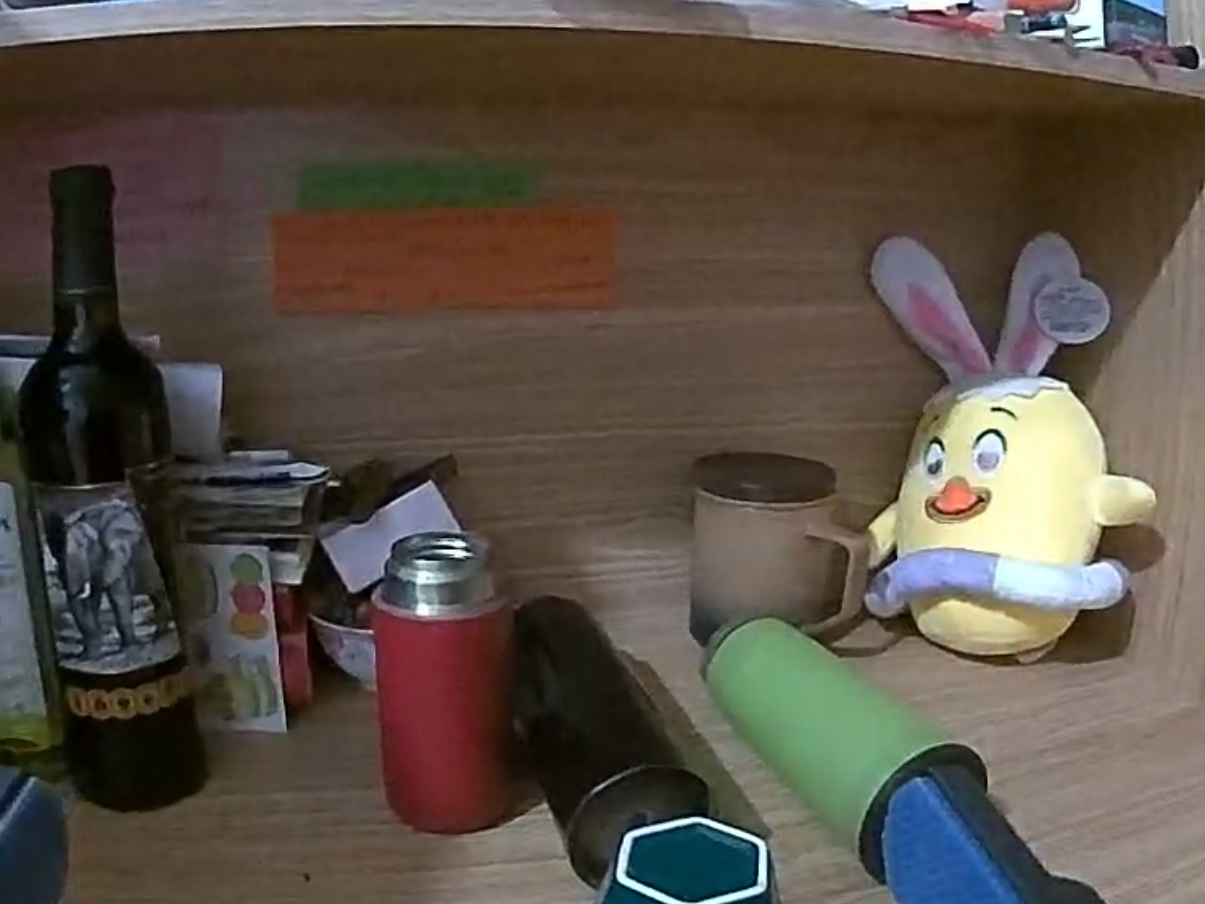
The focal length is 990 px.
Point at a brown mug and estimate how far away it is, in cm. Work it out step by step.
Location: (762, 550)
Opposite edges: (691, 547), (851, 547)
Apparent size = 851 - 691 = 160 px
True size ~ 9.8 cm
Depth = focal length * true size / apparent size = 990 * 9.8 / 160 = 60.6 cm
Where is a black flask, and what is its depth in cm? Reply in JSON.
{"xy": [601, 743], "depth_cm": 39.3}
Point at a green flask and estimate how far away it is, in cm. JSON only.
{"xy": [819, 743], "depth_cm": 39.8}
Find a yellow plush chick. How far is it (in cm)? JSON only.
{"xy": [1012, 518], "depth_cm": 52.0}
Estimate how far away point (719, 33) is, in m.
0.36
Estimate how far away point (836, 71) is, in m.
0.44
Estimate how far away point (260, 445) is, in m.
0.60
